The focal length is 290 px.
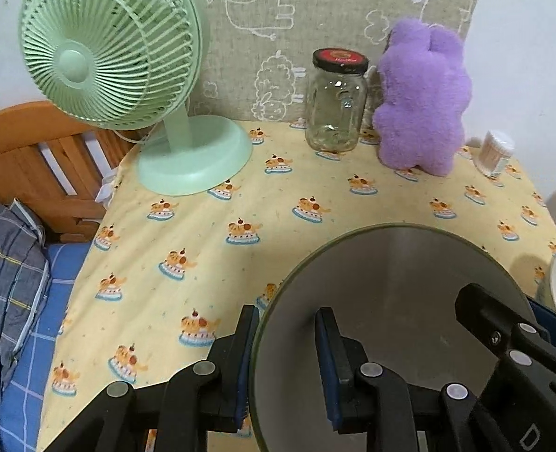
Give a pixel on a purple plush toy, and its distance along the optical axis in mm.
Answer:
(422, 91), 304 mm

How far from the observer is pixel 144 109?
0.774ft

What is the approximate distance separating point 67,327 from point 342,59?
0.445 m

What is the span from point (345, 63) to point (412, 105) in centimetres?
10.3

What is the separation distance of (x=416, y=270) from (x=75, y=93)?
30.1cm

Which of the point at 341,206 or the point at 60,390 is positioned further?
the point at 341,206

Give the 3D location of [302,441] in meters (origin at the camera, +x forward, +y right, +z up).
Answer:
(0.084, 0.008, -0.079)

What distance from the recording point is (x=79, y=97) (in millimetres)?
201

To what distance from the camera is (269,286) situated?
0.278m

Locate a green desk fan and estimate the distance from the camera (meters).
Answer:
(113, 53), 0.167 meters

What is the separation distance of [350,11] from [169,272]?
0.407 m

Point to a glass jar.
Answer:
(335,100)

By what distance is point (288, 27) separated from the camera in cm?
33.9

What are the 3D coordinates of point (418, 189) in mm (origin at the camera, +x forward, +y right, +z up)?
(360, 193, 52)

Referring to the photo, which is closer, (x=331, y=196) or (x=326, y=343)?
(x=326, y=343)

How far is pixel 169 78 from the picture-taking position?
0.210 m

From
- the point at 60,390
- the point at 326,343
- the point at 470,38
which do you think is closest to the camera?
the point at 326,343

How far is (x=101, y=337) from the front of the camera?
23.7 cm

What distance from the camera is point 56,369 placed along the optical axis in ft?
0.676

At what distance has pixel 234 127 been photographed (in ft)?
1.350
